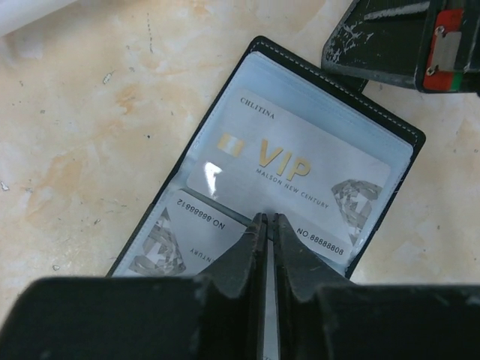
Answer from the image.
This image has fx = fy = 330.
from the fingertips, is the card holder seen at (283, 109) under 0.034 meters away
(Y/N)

N.

